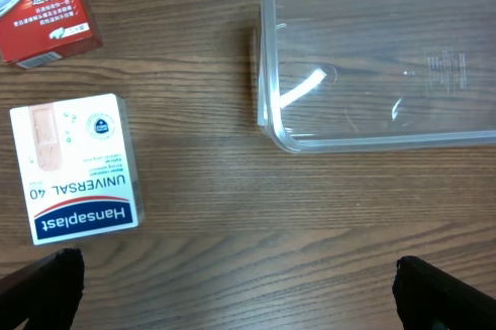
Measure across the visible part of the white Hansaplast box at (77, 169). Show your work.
True span ~ 10.4 cm
Edges: (66, 101), (88, 234)
Span in the image = sqrt((88 - 66)**2 + (234 - 101)**2) = 135 px
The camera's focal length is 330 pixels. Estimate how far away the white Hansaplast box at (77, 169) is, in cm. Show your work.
Depth = focal length * true span / span in the image = 330 * 10.4 / 135 = 25.4 cm
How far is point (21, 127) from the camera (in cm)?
24.9
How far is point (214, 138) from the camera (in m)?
0.30
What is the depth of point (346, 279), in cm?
31.5
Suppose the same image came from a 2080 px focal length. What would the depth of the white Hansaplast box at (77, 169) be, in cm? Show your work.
Depth = focal length * true span / span in the image = 2080 * 10.4 / 135 = 160.2 cm
